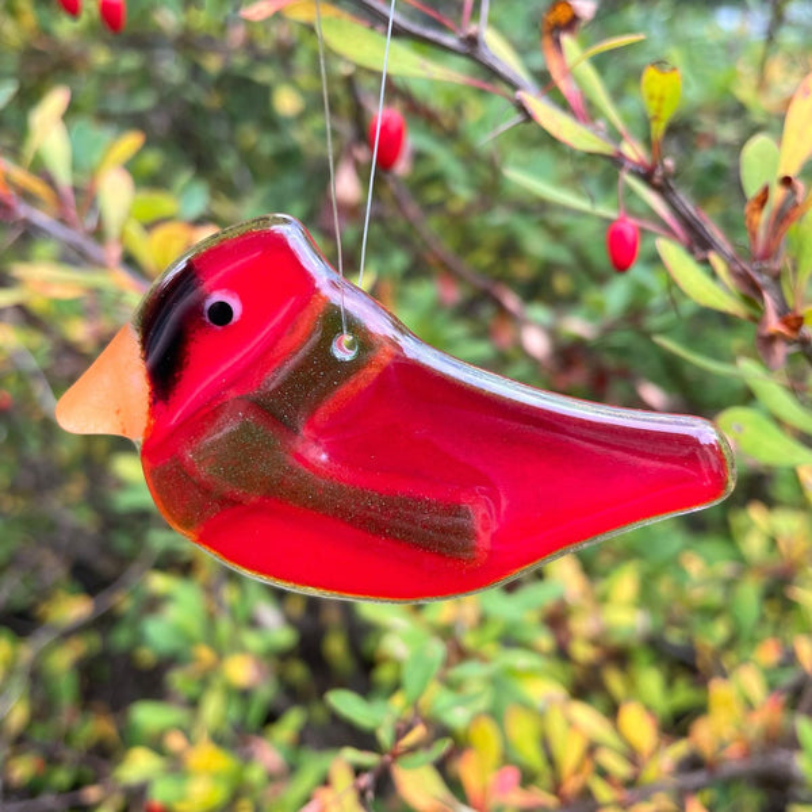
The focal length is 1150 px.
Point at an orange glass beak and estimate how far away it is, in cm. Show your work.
Pixel: (110, 393)
Opposite edges: (85, 433), (137, 336)
Apparent span = sqrt((137 - 85)^2 + (433 - 336)^2) = 110 px
Physical span ≈ 1.8 cm
Distance = focal length * physical span / apparent span = 1150 * 1.8 / 110 = 18.8 cm
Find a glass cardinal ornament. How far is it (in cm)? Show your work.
Pixel: (366, 432)
Opposite edges: (95, 362), (712, 502)
Apparent span = sqrt((712 - 95)^2 + (502 - 362)^2) = 633 px
Physical span ≈ 10.2 cm
Distance = focal length * physical span / apparent span = 1150 * 10.2 / 633 = 18.5 cm
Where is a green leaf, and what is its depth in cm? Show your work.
Pixel: (375, 50)
Opposite edges: (322, 30), (470, 83)
Apparent span = sqrt((470 - 322)^2 + (83 - 30)^2) = 157 px
Physical span ≈ 2.8 cm
Distance = focal length * physical span / apparent span = 1150 * 2.8 / 157 = 20.5 cm
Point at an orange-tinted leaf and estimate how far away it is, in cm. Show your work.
Pixel: (661, 99)
Opposite edges: (655, 160), (662, 62)
Apparent span = sqrt((662 - 655)^2 + (160 - 62)^2) = 98 px
Physical span ≈ 1.7 cm
Distance = focal length * physical span / apparent span = 1150 * 1.7 / 98 = 19.9 cm
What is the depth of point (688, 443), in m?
0.180
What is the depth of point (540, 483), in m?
0.185
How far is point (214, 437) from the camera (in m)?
0.185
